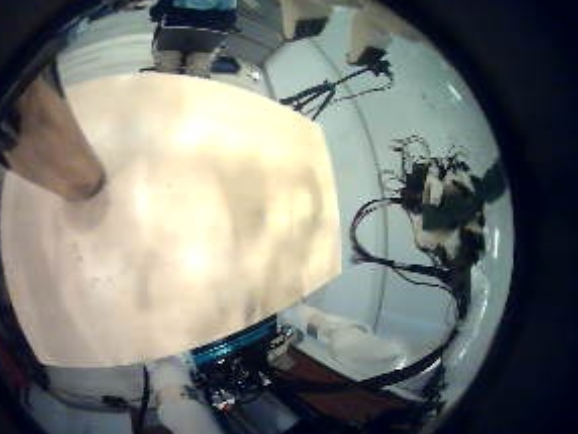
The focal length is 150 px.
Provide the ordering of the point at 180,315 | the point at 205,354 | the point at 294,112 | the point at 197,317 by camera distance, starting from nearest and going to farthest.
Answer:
the point at 180,315, the point at 197,317, the point at 205,354, the point at 294,112

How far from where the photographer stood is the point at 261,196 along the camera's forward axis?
1.401 feet

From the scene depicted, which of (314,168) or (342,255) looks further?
(342,255)

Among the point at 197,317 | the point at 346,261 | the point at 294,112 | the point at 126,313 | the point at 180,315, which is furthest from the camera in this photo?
the point at 346,261

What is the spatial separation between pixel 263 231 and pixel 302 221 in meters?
0.179

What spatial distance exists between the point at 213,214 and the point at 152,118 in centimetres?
28.4

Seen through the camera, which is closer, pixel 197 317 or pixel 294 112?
pixel 197 317

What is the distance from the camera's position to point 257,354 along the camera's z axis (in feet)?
1.433

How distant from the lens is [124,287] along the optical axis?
0.482 ft

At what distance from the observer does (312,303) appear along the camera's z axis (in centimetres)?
143.4

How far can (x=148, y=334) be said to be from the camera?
15.9 centimetres

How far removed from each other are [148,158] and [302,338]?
6.807 feet

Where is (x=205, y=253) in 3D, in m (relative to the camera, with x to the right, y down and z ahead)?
(-0.179, 0.079, 0.287)

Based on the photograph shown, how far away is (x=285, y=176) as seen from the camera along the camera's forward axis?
0.516 meters

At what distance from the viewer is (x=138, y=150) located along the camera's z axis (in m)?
0.196

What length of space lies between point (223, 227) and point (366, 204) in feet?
1.150

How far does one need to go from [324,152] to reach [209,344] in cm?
92.6

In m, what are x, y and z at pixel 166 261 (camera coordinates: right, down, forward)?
(-0.236, 0.086, 0.222)

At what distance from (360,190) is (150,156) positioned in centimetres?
119.9

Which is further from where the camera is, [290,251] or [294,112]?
[294,112]

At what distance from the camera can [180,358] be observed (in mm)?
210

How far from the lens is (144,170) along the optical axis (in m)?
0.206

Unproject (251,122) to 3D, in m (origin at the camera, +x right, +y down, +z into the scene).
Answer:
(-0.098, -0.308, 0.438)
